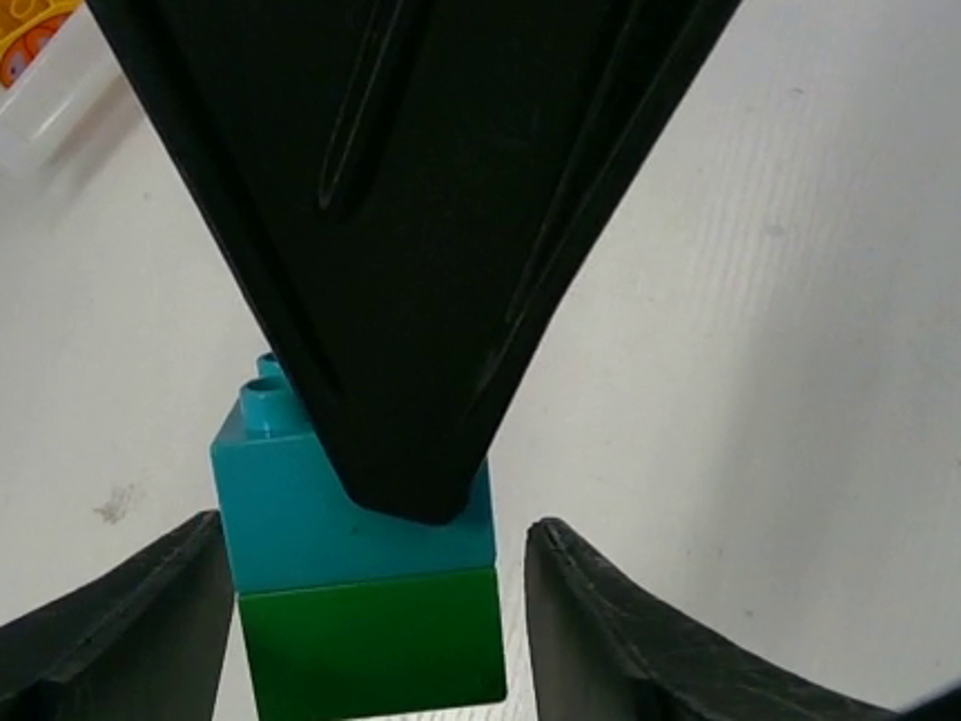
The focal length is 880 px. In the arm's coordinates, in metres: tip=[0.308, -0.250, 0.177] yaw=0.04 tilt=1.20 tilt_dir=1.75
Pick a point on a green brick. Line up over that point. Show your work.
Green brick: pixel (393, 646)
Spot straight below the gripper: (374, 534)
Offset right in the picture: about 0.016 m
Offset up in the picture: about -0.021 m
Picture right, in the arm's axes = (cos(yaw), sin(yaw)) = (cos(0.04), sin(0.04)) = (0.999, 0.040)
Picture up, in the arm's axes = (-sin(yaw), cos(yaw)) = (-0.040, 0.999)
Move = offset right * picture right + offset up * picture up = 0.016 * (0.999, 0.040) + (-0.021) * (-0.040, 0.999) = (0.017, -0.020) m
Goal = tip + move = (0.308, -0.250) + (0.017, -0.020) = (0.325, -0.270) m
Length of the move = sqrt(0.017^2 + (-0.020)^2) = 0.026 m
Lined up to begin with (within 0.02 m)? 0.026 >= 0.02, so no
